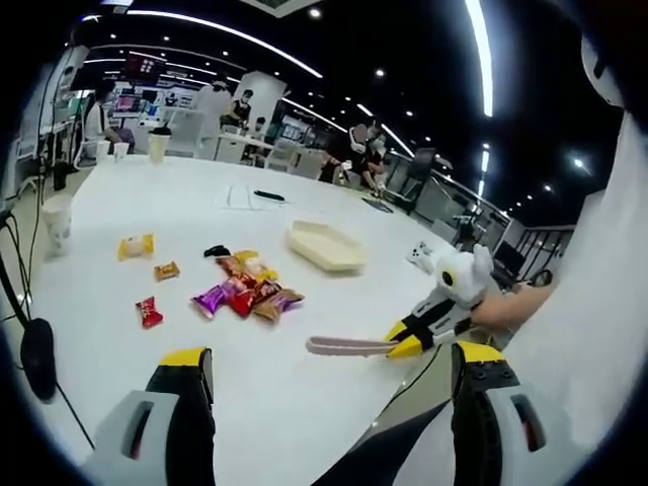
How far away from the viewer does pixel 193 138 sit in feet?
4.593

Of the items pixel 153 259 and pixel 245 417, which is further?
pixel 153 259

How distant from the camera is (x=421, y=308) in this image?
0.999ft

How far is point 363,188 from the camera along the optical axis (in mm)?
1983

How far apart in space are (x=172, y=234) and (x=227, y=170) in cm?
66.0

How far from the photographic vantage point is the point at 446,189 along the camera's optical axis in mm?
5077

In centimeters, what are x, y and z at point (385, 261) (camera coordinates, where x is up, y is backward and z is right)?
(-4.1, -68.2, 18.3)

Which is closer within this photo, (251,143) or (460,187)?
(251,143)

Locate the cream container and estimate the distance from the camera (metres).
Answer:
(326,246), 0.582 metres

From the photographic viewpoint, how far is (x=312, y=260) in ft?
1.551

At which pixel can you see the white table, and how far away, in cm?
[304,405], 19.3 cm

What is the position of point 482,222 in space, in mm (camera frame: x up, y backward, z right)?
(733, -4724, 4179)

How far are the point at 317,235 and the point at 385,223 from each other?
73.9 centimetres

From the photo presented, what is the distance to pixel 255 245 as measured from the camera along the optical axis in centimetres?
44.5

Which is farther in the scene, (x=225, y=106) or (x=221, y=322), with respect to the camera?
(x=225, y=106)

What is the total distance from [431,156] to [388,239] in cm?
156.8

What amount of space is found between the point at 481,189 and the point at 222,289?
647.9 cm

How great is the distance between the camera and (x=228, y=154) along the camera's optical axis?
8.071ft

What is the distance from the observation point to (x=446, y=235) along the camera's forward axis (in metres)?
4.827
